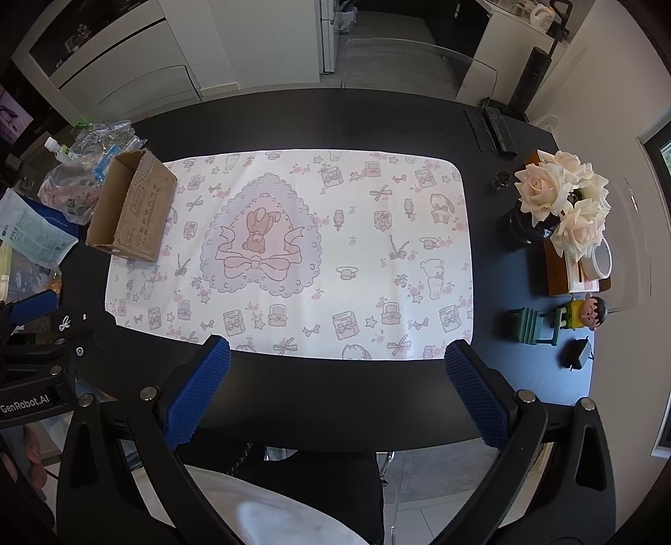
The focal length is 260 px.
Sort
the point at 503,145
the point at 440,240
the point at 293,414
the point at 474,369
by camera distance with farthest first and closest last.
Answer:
the point at 503,145, the point at 440,240, the point at 293,414, the point at 474,369

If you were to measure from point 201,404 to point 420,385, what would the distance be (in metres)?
0.398

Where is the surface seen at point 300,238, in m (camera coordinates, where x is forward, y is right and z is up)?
(0.450, -0.062, 0.048)

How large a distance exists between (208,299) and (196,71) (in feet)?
5.996

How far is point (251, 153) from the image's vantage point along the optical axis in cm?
49.2

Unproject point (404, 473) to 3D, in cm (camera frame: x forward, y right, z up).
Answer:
(97.7, 34.9, -107.2)

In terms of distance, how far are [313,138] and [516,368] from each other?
0.634 meters

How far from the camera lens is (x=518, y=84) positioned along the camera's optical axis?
3.237ft

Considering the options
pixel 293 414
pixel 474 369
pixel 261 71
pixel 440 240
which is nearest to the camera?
pixel 474 369

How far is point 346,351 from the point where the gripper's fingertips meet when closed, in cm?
30.0

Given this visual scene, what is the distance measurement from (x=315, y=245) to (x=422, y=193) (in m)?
0.229

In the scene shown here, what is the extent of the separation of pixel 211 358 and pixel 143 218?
17.42 inches

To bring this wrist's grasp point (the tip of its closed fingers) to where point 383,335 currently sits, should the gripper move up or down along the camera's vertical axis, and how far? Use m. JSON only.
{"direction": "down", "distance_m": 0.079}

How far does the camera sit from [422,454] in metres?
1.002

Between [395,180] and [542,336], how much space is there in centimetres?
45.4

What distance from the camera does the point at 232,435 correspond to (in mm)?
376

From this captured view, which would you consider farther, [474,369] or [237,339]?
[237,339]

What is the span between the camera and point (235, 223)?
0.458 metres

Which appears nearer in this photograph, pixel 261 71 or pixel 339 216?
pixel 339 216

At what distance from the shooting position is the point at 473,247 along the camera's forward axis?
44.5 cm

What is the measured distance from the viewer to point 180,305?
42.6 cm

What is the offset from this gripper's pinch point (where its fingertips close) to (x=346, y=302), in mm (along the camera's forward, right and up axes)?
(297, 15, -24)

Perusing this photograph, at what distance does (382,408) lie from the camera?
38.8cm

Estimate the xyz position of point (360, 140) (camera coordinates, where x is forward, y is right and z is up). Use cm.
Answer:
(49.6, 5.1, 26.3)

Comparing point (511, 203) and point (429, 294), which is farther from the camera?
point (511, 203)

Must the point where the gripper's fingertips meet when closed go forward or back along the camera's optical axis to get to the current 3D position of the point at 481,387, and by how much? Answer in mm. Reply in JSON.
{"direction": "back", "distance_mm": 50}

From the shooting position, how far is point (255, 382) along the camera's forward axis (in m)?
0.399
